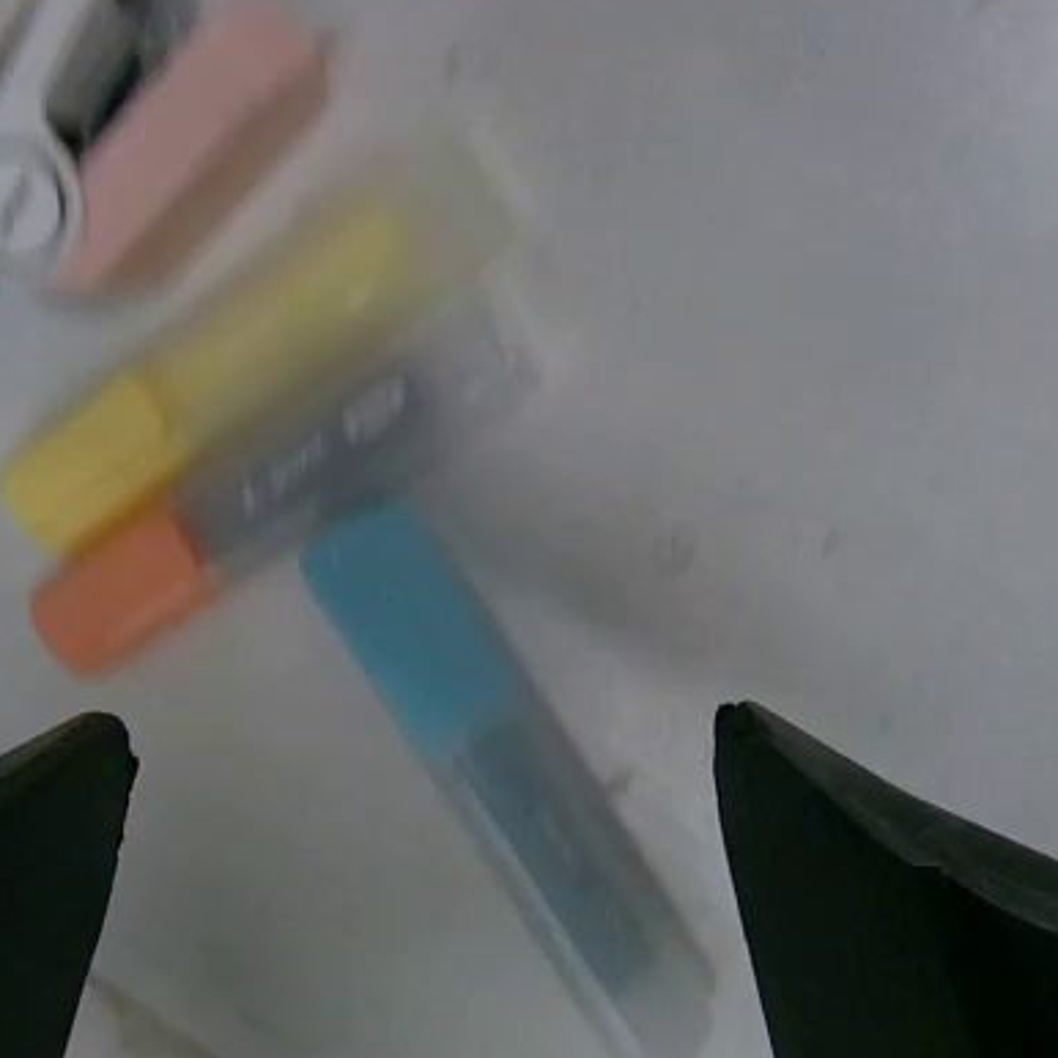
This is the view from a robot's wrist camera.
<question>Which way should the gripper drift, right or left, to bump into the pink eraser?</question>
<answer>left</answer>
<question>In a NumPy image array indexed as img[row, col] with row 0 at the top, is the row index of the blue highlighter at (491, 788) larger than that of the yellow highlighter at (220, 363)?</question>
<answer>yes</answer>
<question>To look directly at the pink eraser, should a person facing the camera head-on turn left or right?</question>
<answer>right</answer>
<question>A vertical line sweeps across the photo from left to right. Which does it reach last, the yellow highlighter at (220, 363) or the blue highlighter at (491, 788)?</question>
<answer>the blue highlighter</answer>
